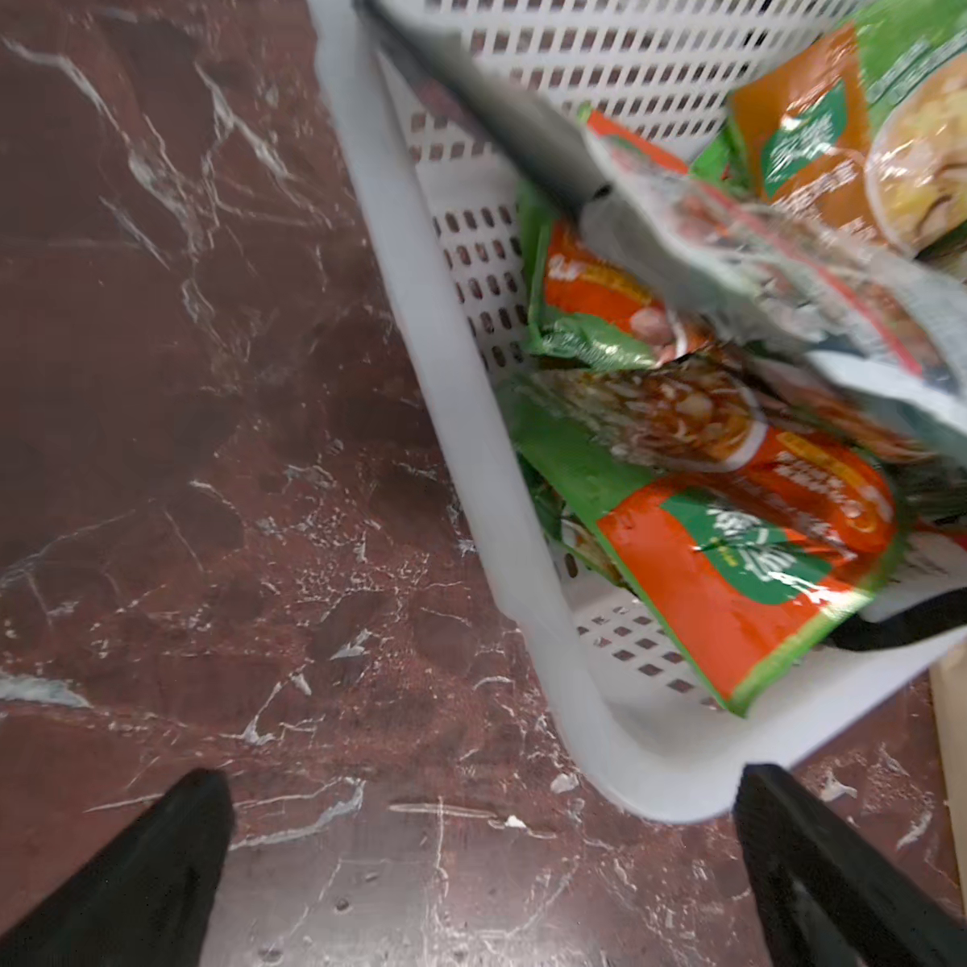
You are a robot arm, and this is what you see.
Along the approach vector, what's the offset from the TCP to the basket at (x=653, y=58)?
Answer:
23.9 cm
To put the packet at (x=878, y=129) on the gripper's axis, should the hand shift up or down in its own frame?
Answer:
up
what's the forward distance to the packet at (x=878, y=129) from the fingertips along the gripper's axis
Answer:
24.9 cm
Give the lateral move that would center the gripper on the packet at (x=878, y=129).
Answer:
right by 19.5 cm
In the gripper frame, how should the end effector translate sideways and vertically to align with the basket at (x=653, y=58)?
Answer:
right by 7.8 cm / up by 13.8 cm
